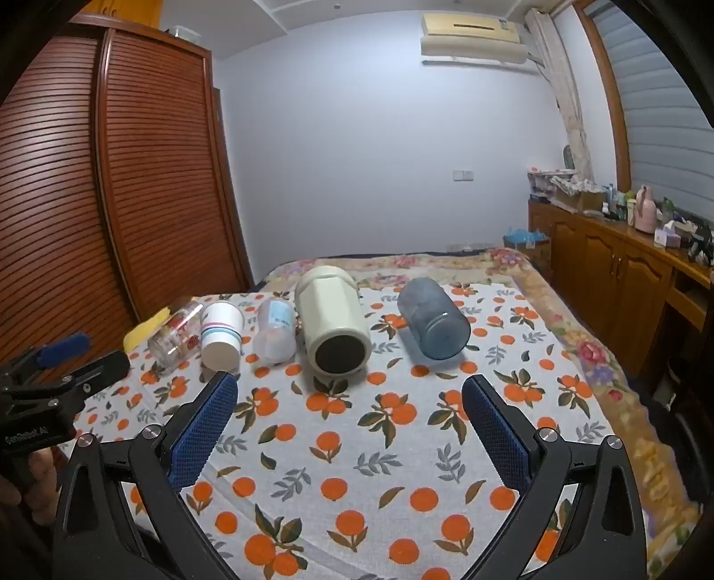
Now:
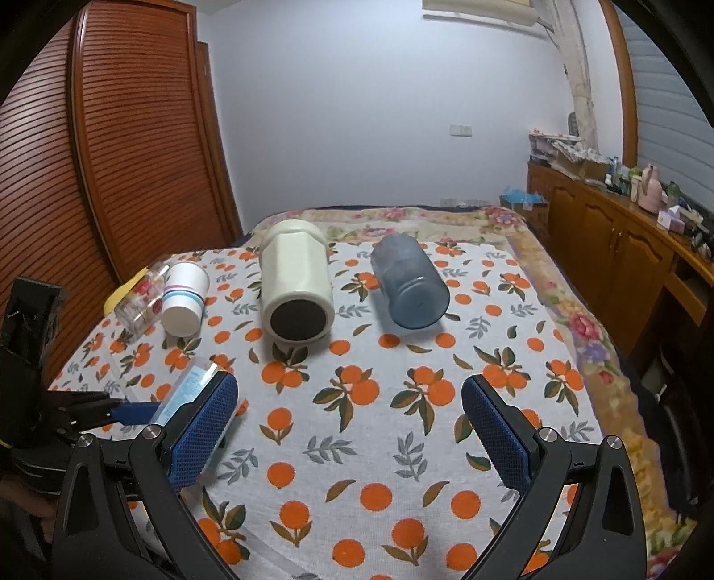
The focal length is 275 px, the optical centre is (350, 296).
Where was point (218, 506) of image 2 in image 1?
[273, 521]
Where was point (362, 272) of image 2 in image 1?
[388, 314]
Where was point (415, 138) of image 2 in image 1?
[420, 185]
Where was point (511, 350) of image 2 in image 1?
[526, 370]
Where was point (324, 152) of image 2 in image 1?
[333, 202]
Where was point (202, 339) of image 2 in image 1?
[241, 374]
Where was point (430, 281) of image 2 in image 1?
[453, 316]
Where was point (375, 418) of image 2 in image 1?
[416, 434]
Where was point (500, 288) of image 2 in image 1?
[512, 320]
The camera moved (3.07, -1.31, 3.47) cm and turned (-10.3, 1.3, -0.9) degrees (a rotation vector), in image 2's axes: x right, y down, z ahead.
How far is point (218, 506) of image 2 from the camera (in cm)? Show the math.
Same point in image 1: (273, 521)
Lens distortion: too large to triangulate
Depth ≈ 13.6 cm
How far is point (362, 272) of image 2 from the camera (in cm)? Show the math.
Same point in image 1: (388, 314)
Lens distortion: small
Corrected for the turn = (388, 314) rotated by (10.3, -1.3, 0.9) degrees = (382, 265)
Disparity in x = 382 − 362 = 20 px
Pixels from centre = 382 − 350 = 32 px
Depth = (focal length × move right − pixels from centre × move ahead) / disparity = (275 × 3.07 − 32 × 3.47) / 20 = (844.25 − 111.04) / 20 = 733.21 / 20 = 36.7 cm
